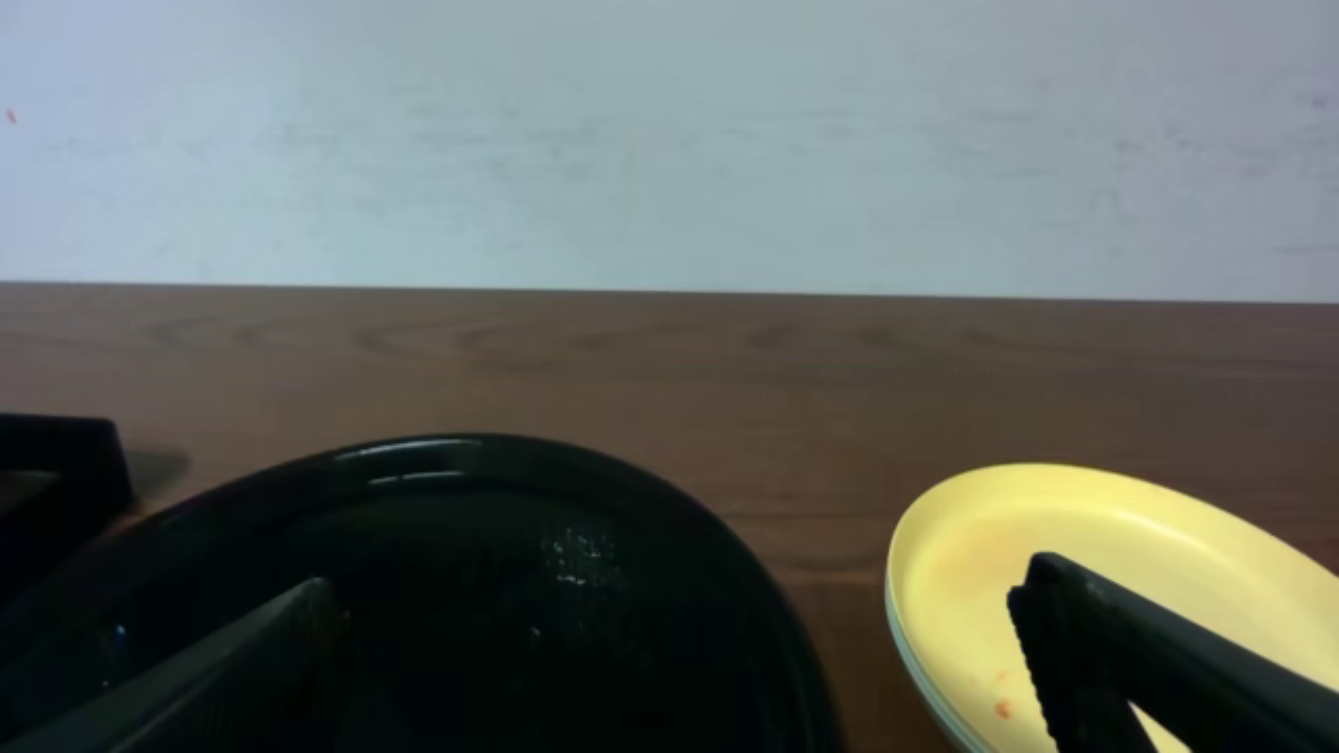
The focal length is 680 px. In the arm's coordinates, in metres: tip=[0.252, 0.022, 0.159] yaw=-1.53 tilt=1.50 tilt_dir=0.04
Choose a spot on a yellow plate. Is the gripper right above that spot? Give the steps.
Yellow plate: pixel (1183, 553)
Going straight down, the gripper lands: below the image
Offset right in the image ≈ 0.238 m
Offset up in the image ≈ 0.172 m
Image right, in the arm's axes = (cos(yaw), sin(yaw)) = (cos(-1.53), sin(-1.53)) = (0.041, -0.999)
Image up, in the arm's axes = (-sin(yaw), cos(yaw)) = (0.999, 0.041)
Move = offset right × image right + offset up × image up = 0.238 × (0.041, -0.999) + 0.172 × (0.999, 0.041) = (0.182, -0.231) m
Target = tip + move = (0.252, 0.022) + (0.182, -0.231) = (0.434, -0.209) m
Length of the move = √(0.182² + (-0.231)²) = 0.294 m
Lined up (within 0.02 m)? 0.294 ≥ 0.02, so no
